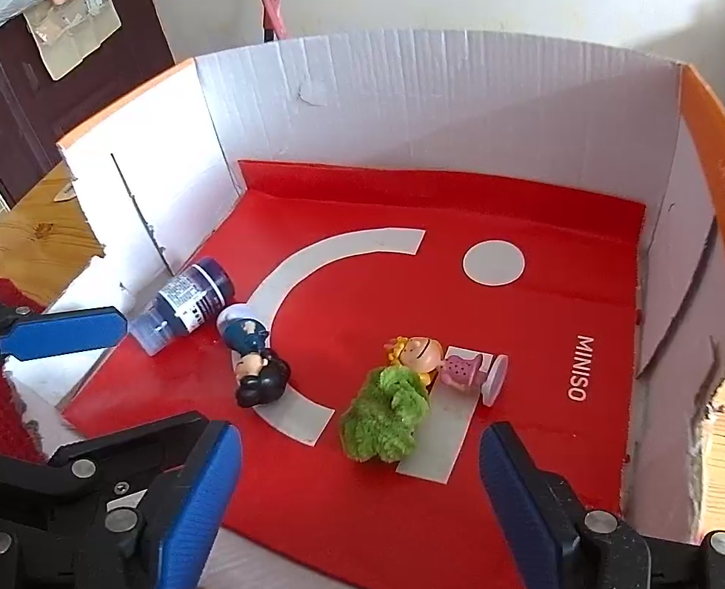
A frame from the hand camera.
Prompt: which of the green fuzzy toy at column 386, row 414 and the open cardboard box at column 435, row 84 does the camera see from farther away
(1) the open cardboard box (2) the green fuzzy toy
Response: (1) the open cardboard box

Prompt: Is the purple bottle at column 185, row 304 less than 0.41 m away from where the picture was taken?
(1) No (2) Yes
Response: (2) Yes

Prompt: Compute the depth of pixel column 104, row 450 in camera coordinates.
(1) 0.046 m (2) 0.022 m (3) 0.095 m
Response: (3) 0.095 m

